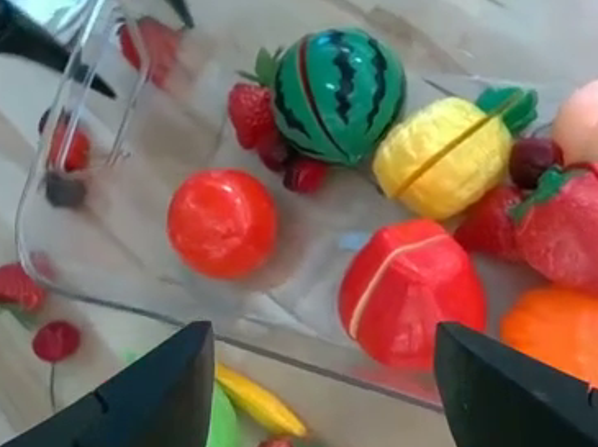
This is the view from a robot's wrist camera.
Prompt: What distance is the yellow fruit from the robot's fingertips? Roughly is fine.
Response: 140 mm

Prompt: What distance lies between the striped melon and the tips of the gripper? Roughly is fine.
Response: 156 mm

Prompt: Say whether the red tomato is less than 200 mm from the pincer tips. Yes or no?
Response: yes

